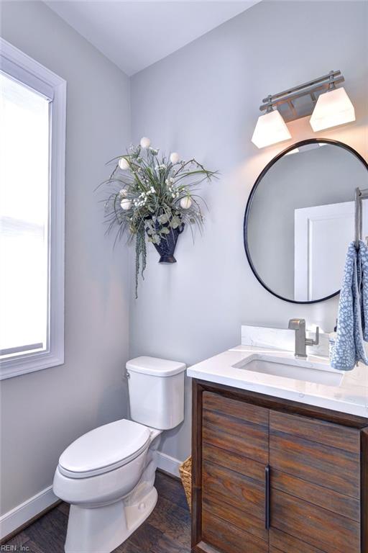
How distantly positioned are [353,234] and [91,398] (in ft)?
5.79

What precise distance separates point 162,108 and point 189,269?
114cm

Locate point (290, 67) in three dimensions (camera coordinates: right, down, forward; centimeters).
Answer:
(55, -108, 151)

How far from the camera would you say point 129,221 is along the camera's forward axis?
1883 mm

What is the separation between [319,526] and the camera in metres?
0.96

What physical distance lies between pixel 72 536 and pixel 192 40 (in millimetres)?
2781

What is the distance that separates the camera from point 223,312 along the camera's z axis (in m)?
1.72

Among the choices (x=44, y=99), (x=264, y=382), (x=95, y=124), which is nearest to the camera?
(x=264, y=382)

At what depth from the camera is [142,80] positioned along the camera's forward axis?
2.13 metres

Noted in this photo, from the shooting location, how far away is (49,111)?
1.62m

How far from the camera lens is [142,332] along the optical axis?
211 centimetres

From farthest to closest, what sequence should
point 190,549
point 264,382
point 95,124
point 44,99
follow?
point 95,124 → point 44,99 → point 190,549 → point 264,382

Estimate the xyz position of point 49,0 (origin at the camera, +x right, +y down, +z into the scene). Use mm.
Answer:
(-737, -1508, 1592)

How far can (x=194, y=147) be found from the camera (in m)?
1.85

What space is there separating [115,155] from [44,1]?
0.85 meters

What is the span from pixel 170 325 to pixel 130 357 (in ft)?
1.55

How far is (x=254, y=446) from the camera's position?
110 cm

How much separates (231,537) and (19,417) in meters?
1.12

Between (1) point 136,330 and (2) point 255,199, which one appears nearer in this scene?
(2) point 255,199

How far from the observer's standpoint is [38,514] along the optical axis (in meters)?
1.52

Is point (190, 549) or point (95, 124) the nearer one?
point (190, 549)

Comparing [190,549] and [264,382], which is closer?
[264,382]

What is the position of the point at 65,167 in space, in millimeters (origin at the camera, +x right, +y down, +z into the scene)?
(-700, -641, 1713)
